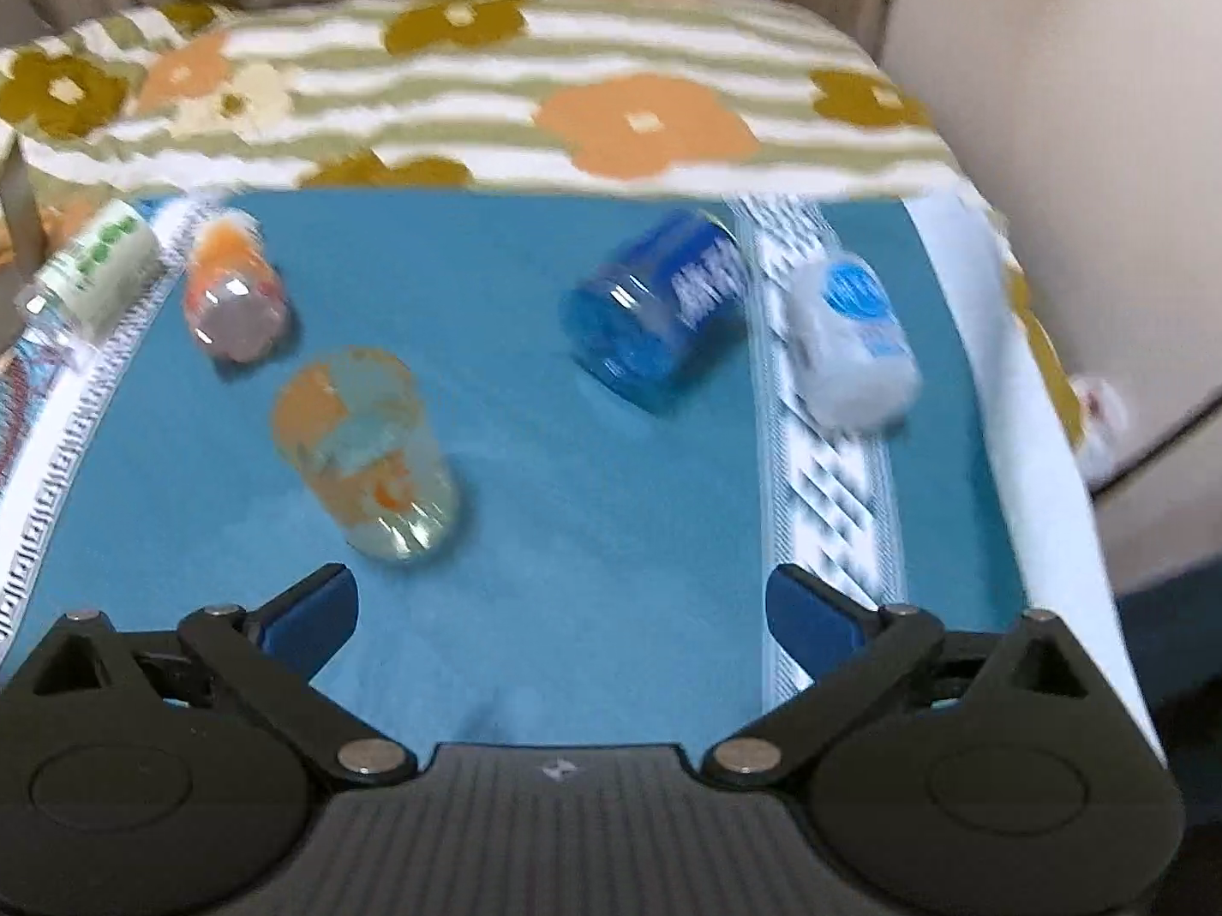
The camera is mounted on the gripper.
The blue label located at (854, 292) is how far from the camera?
Depth: 29 centimeters.
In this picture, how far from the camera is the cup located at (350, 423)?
24 centimeters.
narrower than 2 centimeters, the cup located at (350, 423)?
no
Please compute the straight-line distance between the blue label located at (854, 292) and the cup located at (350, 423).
I'd say 24 centimeters.
